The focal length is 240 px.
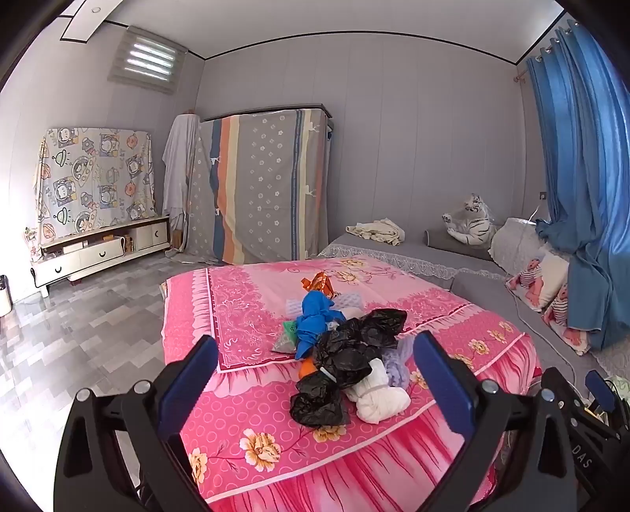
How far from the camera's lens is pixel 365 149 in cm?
231.7

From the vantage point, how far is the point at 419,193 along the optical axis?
7.452ft

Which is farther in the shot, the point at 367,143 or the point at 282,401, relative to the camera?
the point at 367,143

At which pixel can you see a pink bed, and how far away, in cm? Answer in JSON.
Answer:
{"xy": [453, 327], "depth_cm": 46.7}

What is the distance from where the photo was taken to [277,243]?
91.00 inches

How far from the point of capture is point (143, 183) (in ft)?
7.43

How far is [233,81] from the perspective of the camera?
8.050 feet

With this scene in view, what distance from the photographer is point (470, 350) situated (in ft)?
1.22

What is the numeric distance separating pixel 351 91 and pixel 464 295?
7.779 feet

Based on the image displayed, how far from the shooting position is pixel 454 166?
6.791 ft

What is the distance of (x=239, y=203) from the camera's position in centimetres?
233.1

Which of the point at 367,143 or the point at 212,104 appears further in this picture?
the point at 212,104

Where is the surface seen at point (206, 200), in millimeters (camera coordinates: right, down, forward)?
(-1223, -756, 2444)

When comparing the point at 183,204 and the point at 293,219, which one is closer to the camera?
the point at 293,219

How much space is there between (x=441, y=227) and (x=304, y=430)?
251.8cm

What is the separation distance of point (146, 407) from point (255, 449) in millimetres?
205

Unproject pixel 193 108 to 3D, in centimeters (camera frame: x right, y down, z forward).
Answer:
(-180.3, -235.5, 267.1)

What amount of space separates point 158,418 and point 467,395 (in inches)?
3.87
